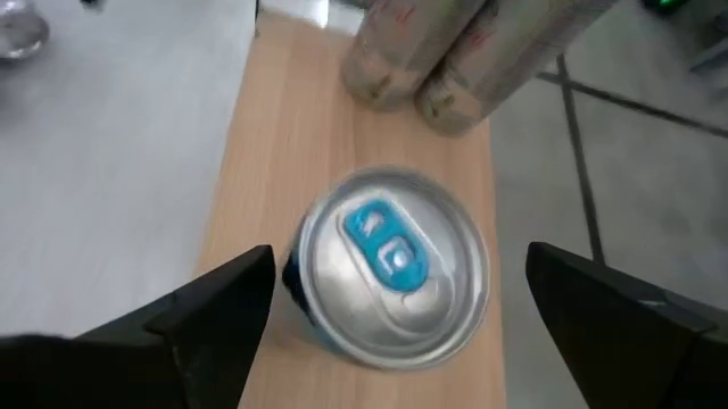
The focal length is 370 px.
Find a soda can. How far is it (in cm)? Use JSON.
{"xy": [388, 273], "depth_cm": 9.2}
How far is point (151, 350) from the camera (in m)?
0.056
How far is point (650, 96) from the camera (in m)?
2.235
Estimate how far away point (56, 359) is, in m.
0.040
